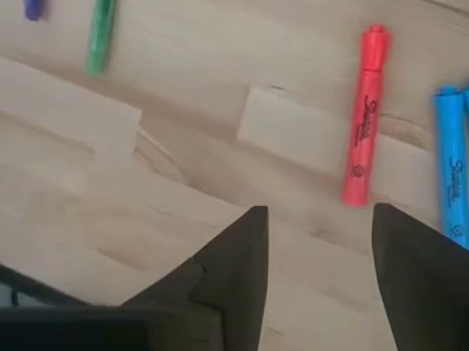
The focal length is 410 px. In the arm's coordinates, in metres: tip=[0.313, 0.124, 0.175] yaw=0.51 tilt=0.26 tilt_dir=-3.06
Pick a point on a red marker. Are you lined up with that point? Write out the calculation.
Red marker: pixel (364, 111)
Where the gripper would land: (361, 117)
Offset right in the image ≈ 0.002 m
Offset up in the image ≈ 0.003 m
Image right, in the arm's axes = (cos(yaw), sin(yaw)) = (cos(0.51), sin(0.51)) = (0.873, 0.488)
Image up, in the arm's axes = (-sin(yaw), cos(yaw)) = (-0.488, 0.873)
Move = offset right × image right + offset up × image up = 0.002 × (0.873, 0.488) + 0.003 × (-0.488, 0.873) = (0.000, 0.004) m
Target = tip + move = (0.313, 0.124) + (0.000, 0.004) = (0.313, 0.128) m
Distance to move = √(0.000² + 0.004²) = 0.004 m
Lined up (within 0.02 m)? 0.004 < 0.02, so yes
